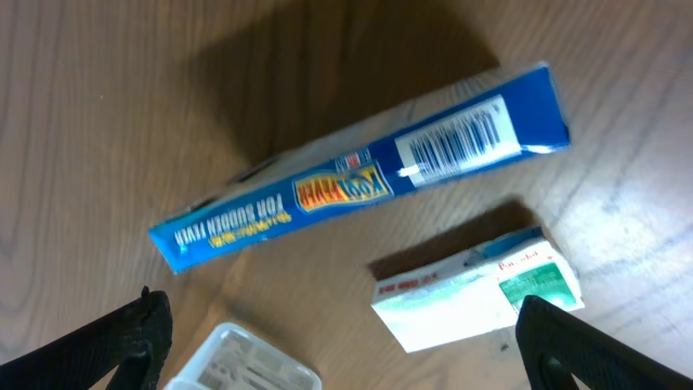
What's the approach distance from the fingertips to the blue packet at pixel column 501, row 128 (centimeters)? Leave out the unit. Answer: 3.1
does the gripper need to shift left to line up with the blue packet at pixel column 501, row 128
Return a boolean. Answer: False
